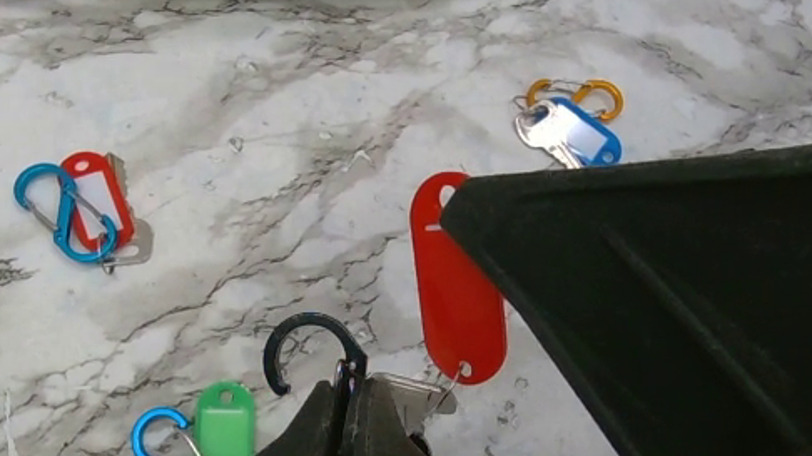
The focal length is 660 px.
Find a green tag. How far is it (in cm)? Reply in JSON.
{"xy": [224, 423], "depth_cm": 25.1}
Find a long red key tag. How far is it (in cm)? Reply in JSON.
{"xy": [461, 306], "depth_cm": 14.8}
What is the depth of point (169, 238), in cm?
27.6
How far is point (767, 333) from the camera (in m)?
0.101
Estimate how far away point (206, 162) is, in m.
0.290
